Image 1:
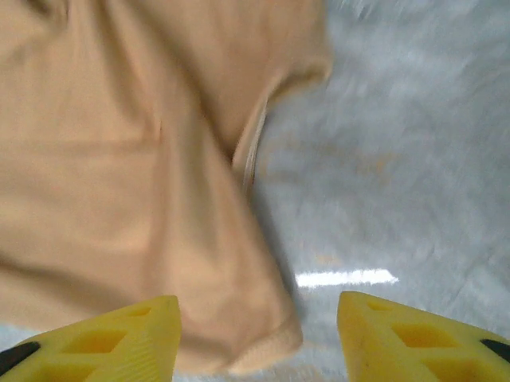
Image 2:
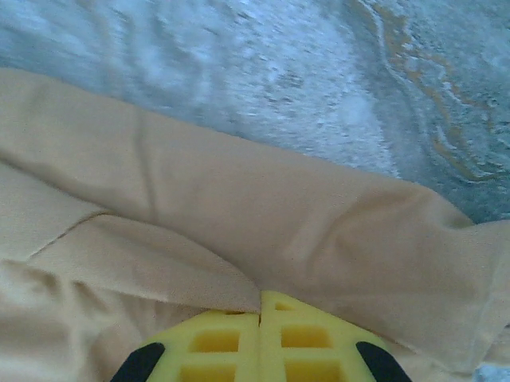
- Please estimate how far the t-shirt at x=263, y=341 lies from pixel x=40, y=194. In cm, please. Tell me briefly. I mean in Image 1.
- Roughly 15 cm in a straight line.
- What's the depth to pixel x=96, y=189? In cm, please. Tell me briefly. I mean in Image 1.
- About 17 cm.
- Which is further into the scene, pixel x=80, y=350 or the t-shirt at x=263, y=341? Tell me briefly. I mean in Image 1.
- That's the t-shirt at x=263, y=341.
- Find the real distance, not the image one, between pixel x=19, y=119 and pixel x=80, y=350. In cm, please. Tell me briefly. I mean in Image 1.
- My estimate is 16 cm.
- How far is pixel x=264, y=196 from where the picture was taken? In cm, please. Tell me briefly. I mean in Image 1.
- Pixel x=264, y=196 sits about 15 cm away.
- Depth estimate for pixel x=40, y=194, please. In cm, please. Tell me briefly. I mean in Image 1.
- Depth: 17 cm.
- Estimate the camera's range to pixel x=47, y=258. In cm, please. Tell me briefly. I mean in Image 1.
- Somewhere near 18 cm.
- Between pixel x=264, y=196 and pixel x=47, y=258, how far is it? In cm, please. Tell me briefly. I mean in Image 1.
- About 13 cm apart.
